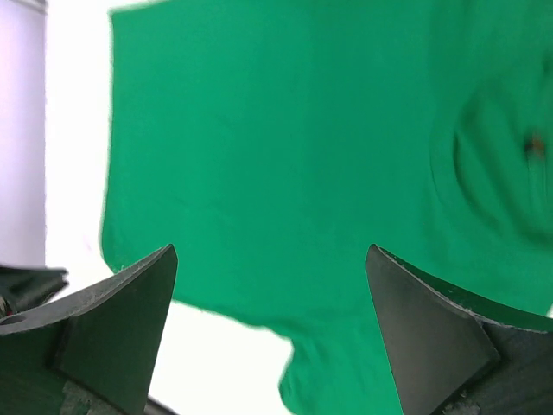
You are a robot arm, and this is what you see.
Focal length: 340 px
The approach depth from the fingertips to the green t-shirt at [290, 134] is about 0.222 m.
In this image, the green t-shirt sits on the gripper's right.
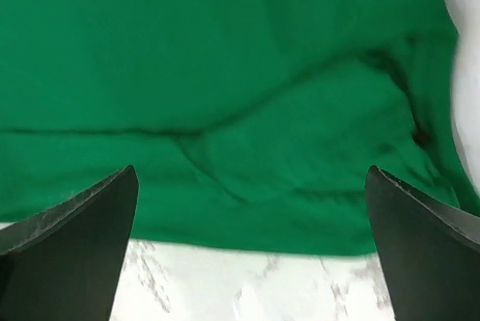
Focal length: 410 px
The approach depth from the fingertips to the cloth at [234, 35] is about 0.162 m.
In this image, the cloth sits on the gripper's left.
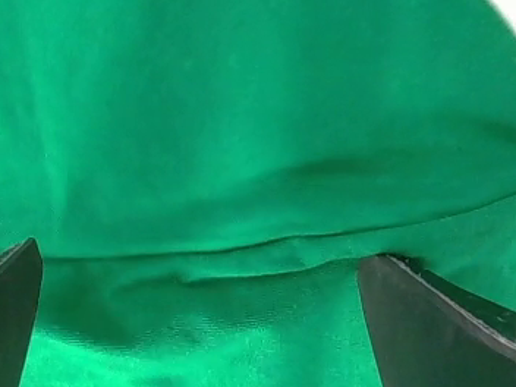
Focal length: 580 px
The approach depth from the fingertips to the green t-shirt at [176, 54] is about 0.026 m.
